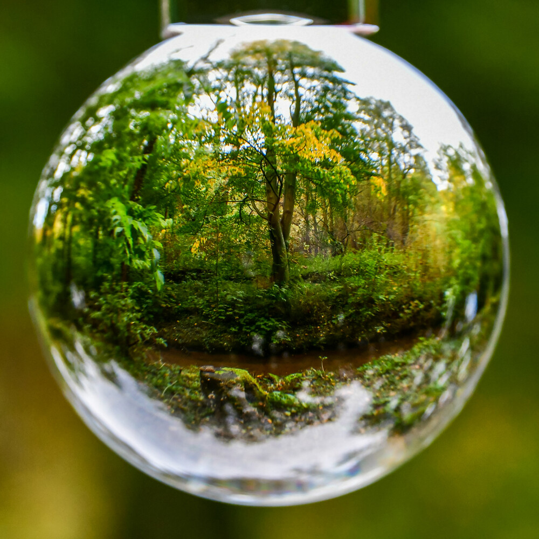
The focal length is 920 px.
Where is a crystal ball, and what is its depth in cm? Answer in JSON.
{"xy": [267, 261], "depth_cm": 14.4}
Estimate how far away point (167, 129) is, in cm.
15.1
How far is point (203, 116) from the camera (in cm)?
14.8
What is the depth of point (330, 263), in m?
0.146
